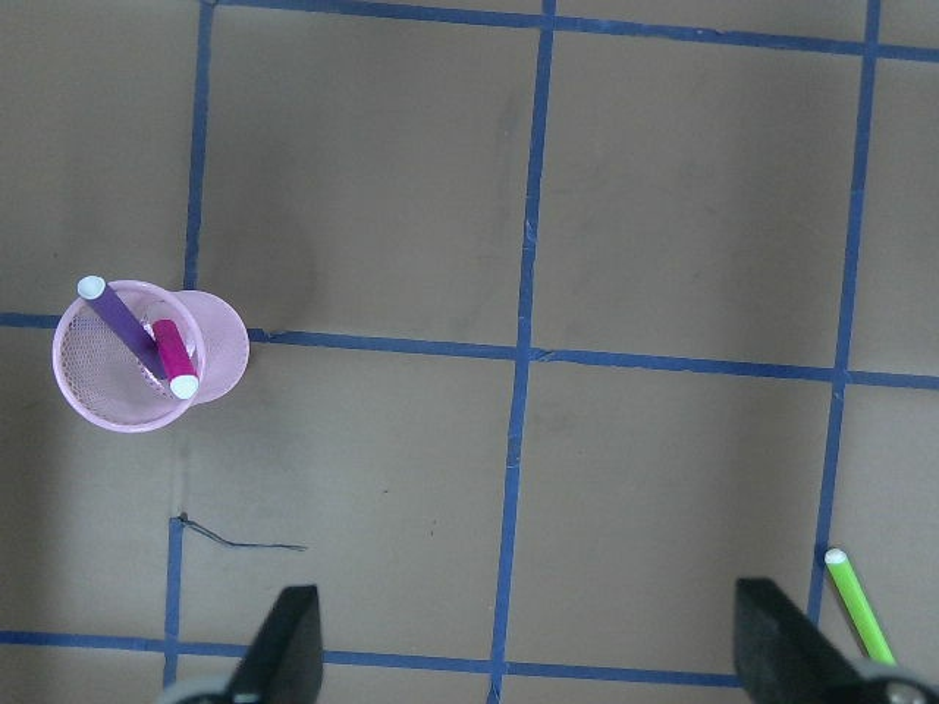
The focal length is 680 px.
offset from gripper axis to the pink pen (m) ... left by 0.174 / up by 0.016
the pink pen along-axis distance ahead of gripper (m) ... 0.225
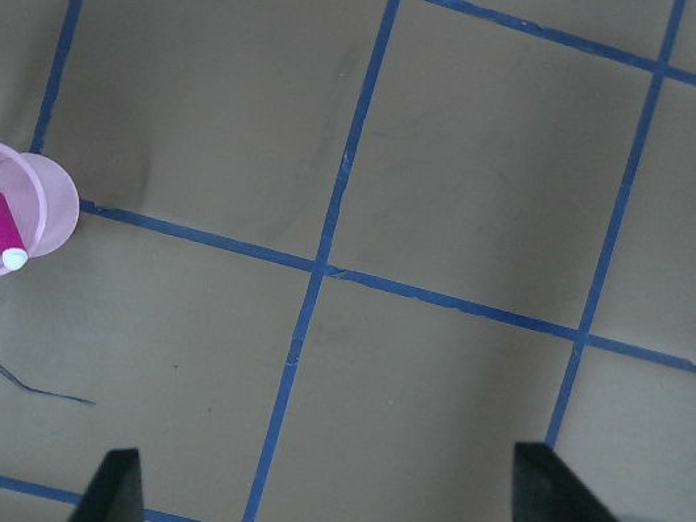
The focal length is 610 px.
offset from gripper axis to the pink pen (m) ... left by 0.183 / up by 0.028
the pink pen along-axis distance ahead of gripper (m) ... 0.232
